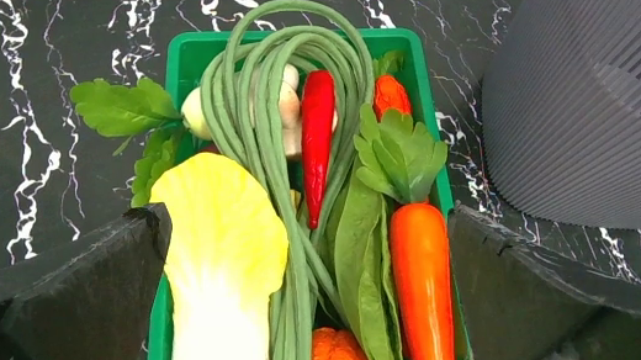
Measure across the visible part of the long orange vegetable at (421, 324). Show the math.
Real span ≈ 3.6 cm
Edges: (404, 327), (452, 321)
Apparent span = √((452 - 404)² + (327 - 321)²) = 48 px
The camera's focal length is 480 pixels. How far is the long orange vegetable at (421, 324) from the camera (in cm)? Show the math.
Depth = focal length × real span / apparent span = 480 × 3.6 / 48 = 36.0 cm
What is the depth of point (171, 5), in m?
0.560
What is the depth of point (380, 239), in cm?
38.7
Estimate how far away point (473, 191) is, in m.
0.480
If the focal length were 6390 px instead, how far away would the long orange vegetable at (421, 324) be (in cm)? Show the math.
Depth = focal length × real span / apparent span = 6390 × 3.6 / 48 = 479.2 cm
